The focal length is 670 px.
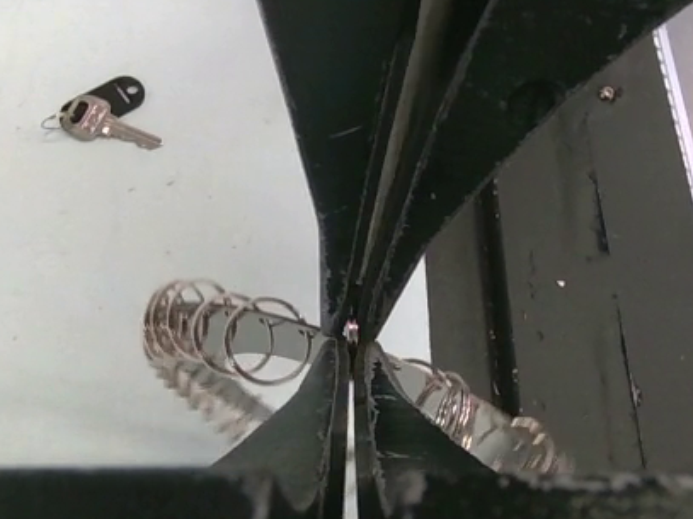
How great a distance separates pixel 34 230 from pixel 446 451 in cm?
30.7

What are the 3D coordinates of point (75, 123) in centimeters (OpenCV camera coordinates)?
(-14.5, -7.3, 36.1)

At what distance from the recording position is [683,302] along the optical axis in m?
0.352

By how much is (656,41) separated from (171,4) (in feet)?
0.998

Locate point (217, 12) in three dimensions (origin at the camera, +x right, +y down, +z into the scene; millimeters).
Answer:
(-77, -148, 403)

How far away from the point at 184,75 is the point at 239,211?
3.63 inches

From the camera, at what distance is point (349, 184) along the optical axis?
114 mm

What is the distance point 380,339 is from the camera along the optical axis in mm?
334

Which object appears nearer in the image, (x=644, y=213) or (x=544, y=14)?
(x=544, y=14)

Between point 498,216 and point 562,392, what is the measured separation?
10.0 centimetres

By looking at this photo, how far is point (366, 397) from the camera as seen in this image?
108 mm

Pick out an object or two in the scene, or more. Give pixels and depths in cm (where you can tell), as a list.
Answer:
- keyring (227,347)
- keys (103,118): 36.1 cm

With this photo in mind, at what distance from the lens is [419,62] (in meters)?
0.094

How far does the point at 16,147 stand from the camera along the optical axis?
1.165 ft

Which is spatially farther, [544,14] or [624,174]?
[624,174]

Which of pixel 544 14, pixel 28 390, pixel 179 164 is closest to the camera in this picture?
pixel 544 14

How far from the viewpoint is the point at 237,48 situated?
0.394 meters

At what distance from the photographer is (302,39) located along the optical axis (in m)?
0.090
